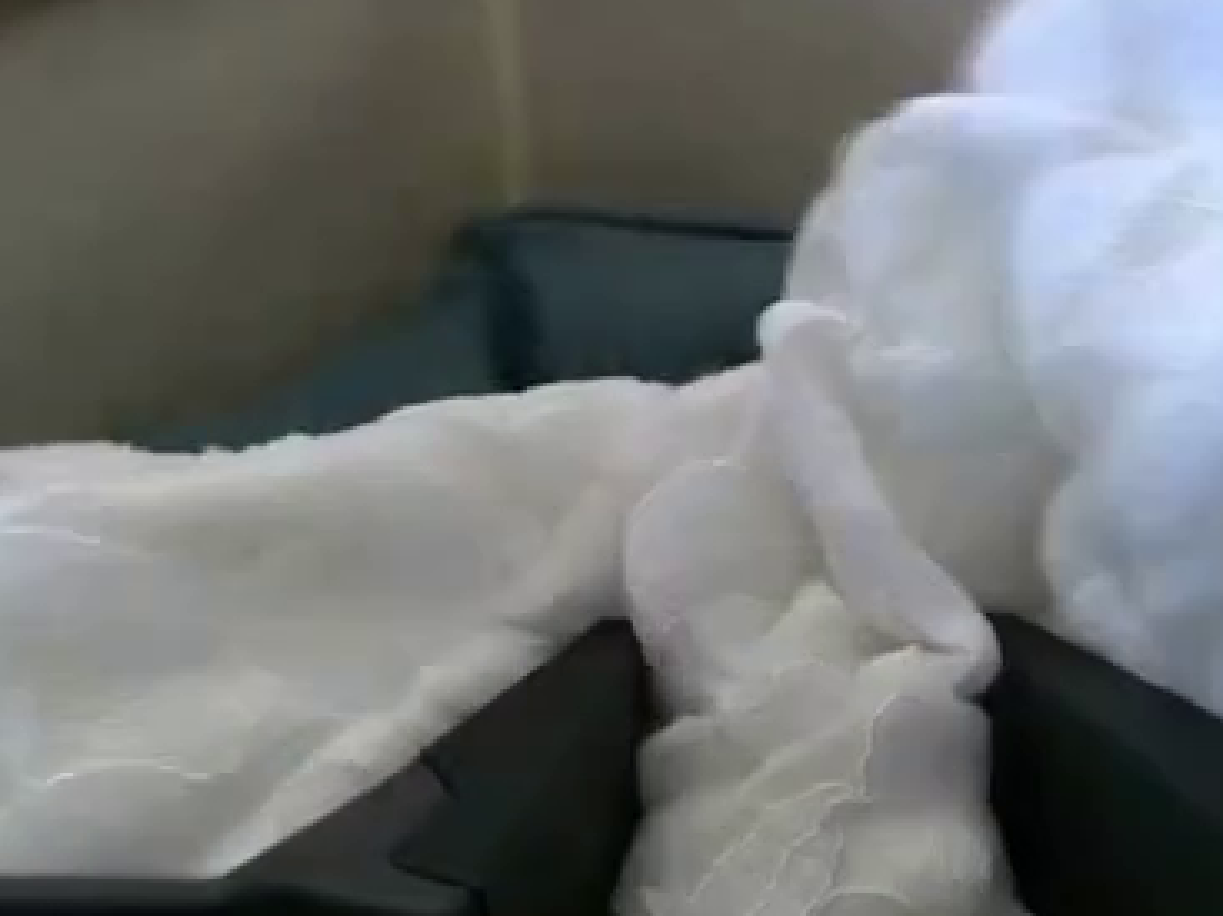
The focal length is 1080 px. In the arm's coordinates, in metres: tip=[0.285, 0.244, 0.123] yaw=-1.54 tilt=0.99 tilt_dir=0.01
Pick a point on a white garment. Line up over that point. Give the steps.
White garment: pixel (1221, 398)
Where the gripper would land: (795, 667)
Gap right in the picture ≈ 0.027 m
Gap up in the picture ≈ 0.002 m
Picture right, in the arm's axes = (cos(yaw), sin(yaw)) = (cos(-1.54), sin(-1.54)) = (0.031, -1.000)
Picture up, in the arm's axes = (-sin(yaw), cos(yaw)) = (1.000, 0.031)
Move = gap right × picture right + gap up × picture up = 0.027 × (0.031, -1.000) + 0.002 × (1.000, 0.031) = (0.003, -0.027) m
New position = tip + move = (0.285, 0.244) + (0.003, -0.027) = (0.288, 0.217) m
Distance to move = √(0.003² + (-0.027)²) = 0.027 m
Lined up before moving (within 0.02 m)? 0.027 ≥ 0.02, so no
